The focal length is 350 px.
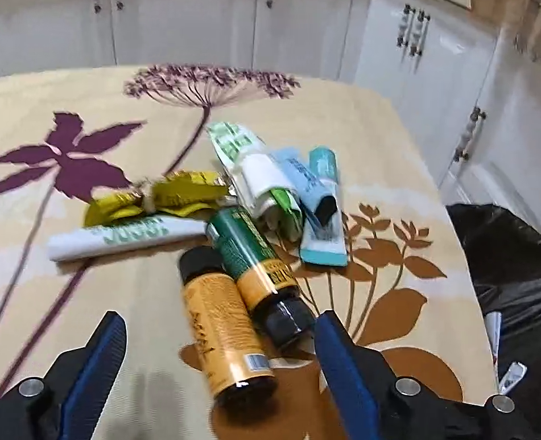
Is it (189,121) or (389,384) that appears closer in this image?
(389,384)

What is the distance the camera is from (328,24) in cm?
97.2

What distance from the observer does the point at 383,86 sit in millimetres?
913

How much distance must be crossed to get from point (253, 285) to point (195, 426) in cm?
6.1

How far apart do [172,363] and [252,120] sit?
0.200 meters

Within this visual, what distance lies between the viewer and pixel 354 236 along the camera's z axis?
19.2 cm

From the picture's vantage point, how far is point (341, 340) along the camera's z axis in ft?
0.314

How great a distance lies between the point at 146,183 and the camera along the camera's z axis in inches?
6.85

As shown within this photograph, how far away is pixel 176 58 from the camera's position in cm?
99.4

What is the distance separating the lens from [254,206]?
174mm

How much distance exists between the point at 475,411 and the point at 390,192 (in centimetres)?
17.3

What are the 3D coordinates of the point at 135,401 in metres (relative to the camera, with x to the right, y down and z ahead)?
(-0.051, 0.071, 0.116)

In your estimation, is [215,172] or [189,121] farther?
[189,121]

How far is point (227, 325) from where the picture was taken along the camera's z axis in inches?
4.84

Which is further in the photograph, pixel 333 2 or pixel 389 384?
pixel 333 2

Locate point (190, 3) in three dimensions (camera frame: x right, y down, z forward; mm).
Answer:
(-214, -641, 871)

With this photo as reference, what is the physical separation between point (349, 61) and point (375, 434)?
1.184m

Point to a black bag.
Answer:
(533, 312)
